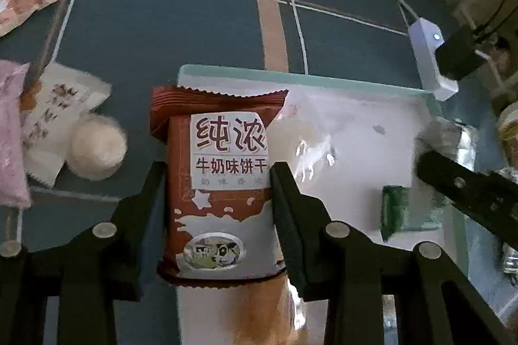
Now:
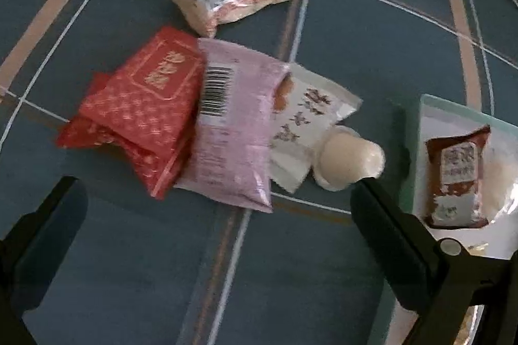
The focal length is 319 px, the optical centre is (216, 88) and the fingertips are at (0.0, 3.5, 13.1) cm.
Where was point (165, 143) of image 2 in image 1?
out of view
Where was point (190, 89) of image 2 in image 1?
out of view
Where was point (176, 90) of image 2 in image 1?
out of view
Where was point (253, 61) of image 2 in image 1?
out of view
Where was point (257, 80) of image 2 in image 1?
out of view
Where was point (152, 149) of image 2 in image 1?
out of view
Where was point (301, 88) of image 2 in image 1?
[48, 86]
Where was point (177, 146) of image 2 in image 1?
out of view
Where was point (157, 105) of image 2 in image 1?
out of view
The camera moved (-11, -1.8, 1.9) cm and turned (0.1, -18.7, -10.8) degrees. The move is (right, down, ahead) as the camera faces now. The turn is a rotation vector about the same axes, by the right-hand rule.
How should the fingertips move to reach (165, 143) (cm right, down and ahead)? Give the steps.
Match in image 1: out of view, so can't triangulate
Depth ≈ 17.9 cm
Right of the camera = (x − centre x) × depth ÷ focal length = (165 − 216) × 17.9 ÷ 319 = -2.9 cm
Down from the camera = (y − centre y) × depth ÷ focal length = (143 − 88) × 17.9 ÷ 319 = 3.1 cm
Offset = (right, down, depth) − fingertips = (-2.9, 3.1, 17.9) − (0.0, 3.5, 13.1) = (-2.9, -0.4, 4.8) cm
Is that point where the fingertips would close? no
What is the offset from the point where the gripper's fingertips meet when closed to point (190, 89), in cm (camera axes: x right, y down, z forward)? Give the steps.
Match in image 1: out of view, so can't triangulate
Depth ≈ 20.6 cm
Right of the camera = (x − centre x) × depth ÷ focal length = (190 − 216) × 20.6 ÷ 319 = -1.7 cm
Down from the camera = (y − centre y) × depth ÷ focal length = (89 − 88) × 20.6 ÷ 319 = 0.1 cm
Offset = (right, down, depth) − fingertips = (-1.7, 0.1, 20.6) − (0.0, 3.5, 13.1) = (-1.7, -3.4, 7.5) cm
Is that point where the fingertips would close? no
